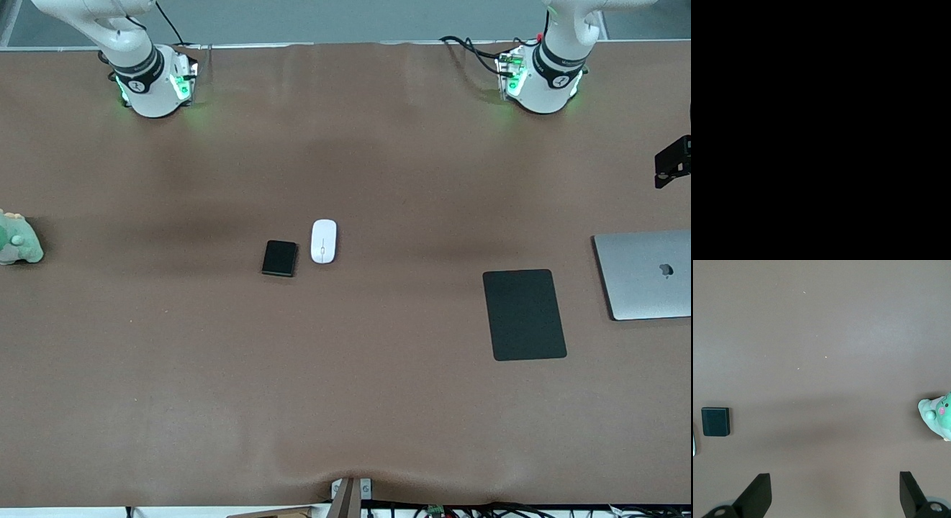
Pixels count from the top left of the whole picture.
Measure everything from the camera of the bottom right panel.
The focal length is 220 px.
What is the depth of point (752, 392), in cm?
61.8
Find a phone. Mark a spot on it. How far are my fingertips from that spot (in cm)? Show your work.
Where the fingertips would meet: at (835, 476), depth ≈ 16.4 cm
Phone: at (715, 421), depth ≈ 62.0 cm
Ahead = object depth − fingertip depth = 62.0 − 16.4 = 45.6 cm
Right of the fingertips ≈ -37.3 cm
Down from the fingertips ≈ 1.1 cm
Straight-line distance = √(ahead² + right² + down²) = √(45.6² + (-37.3)² + 1.1²) = 58.9 cm
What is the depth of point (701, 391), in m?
0.624
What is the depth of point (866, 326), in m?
0.578
